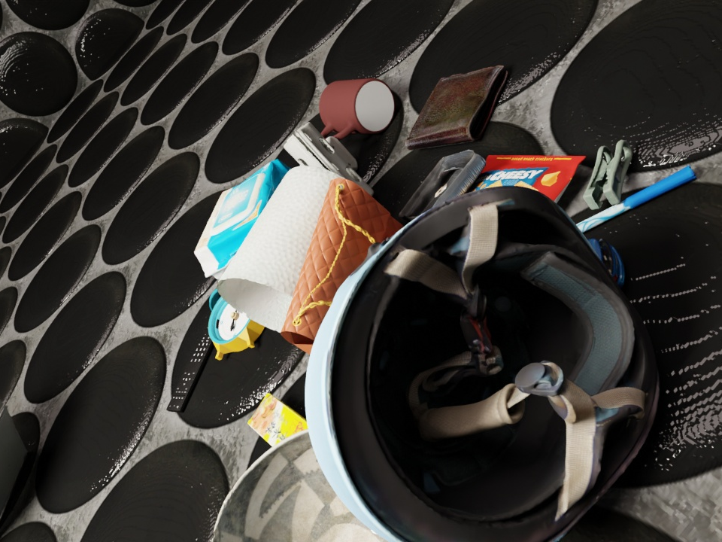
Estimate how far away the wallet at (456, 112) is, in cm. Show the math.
Opposite edges: (407, 148), (505, 66)
Physical size across the line of sight ≈ 15.6 cm
Apparent size = √((505 − 407)² + (148 − 66)²) = 128 px
Focal length ≈ 690 px
Depth = focal length × physical size ÷ apparent size = 690 × 15.6 ÷ 128 = 84.1 cm
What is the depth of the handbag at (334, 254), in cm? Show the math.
Opposite edges: (377, 201), (280, 334)
Physical size across the line of sight ≈ 16.8 cm
Apparent size = √((377 − 280)² + (334 − 201)²) = 165 px
Depth = focal length × physical size ÷ apparent size = 690 × 16.8 ÷ 165 = 70.3 cm
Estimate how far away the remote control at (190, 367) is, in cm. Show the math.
Opposite edges: (207, 320), (166, 409)
Physical size across the line of sight ≈ 12.8 cm
Apparent size = √((207 − 166)² + (409 − 320)²) = 98 px
Depth = focal length × physical size ÷ apparent size = 690 × 12.8 ÷ 98 = 90.1 cm
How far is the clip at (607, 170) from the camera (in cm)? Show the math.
Opposite edges: (620, 140), (597, 210)
Physical size across the line of sight ≈ 6.7 cm
Apparent size = √((620 − 597)² + (210 − 140)²) = 74 px
Depth = focal length × physical size ÷ apparent size = 690 × 6.7 ÷ 74 = 62.5 cm
